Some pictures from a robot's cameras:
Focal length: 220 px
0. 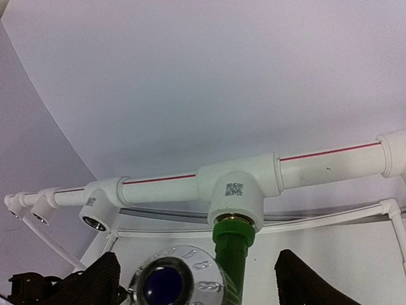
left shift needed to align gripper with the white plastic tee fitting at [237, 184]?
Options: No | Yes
No
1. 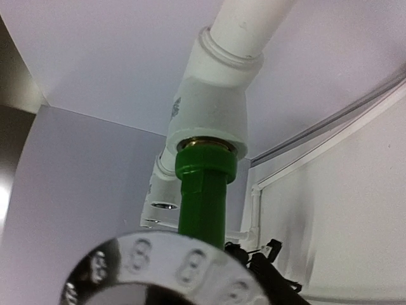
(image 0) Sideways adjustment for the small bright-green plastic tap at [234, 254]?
right 1.9cm
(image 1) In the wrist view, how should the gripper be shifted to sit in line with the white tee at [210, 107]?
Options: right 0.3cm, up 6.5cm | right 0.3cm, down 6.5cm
right 0.3cm, up 6.5cm
